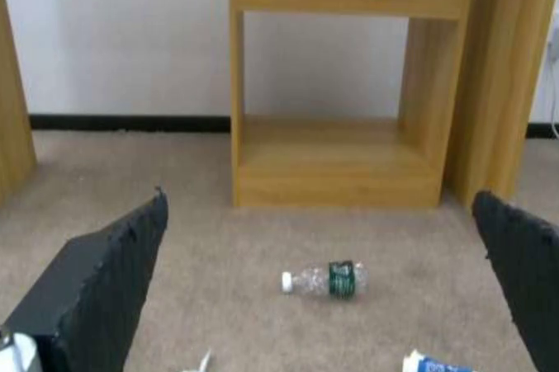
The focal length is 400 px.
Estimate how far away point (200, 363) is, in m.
0.692
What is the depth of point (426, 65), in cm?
115.1
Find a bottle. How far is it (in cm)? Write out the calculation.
Position in the image: (326, 280)
Opposite edges: (281, 279), (367, 279)
Apparent size = 367 - 281 = 86 px
Actual size ~ 17.5 cm
Distance from the camera = focal length * actual size / apparent size = 400 * 17.5 / 86 = 81.4 cm
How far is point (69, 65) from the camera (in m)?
1.405
